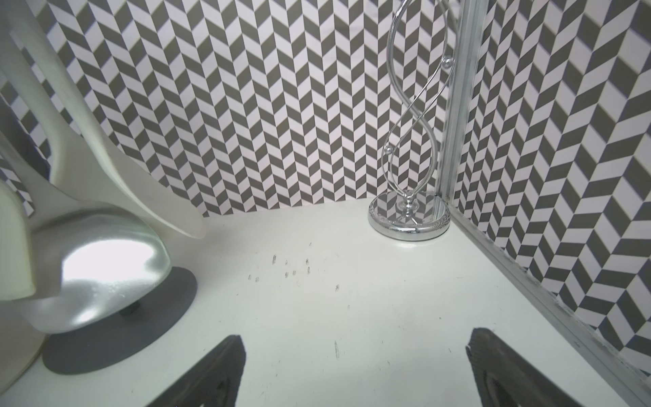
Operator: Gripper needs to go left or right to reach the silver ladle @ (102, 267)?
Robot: left
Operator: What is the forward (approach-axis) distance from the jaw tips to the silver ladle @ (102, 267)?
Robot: 9.8 cm
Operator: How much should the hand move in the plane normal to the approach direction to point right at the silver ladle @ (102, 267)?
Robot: 21.7 cm to the left and 4.6 cm down
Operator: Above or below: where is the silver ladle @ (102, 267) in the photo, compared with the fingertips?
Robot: above
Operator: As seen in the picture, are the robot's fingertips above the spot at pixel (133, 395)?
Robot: yes
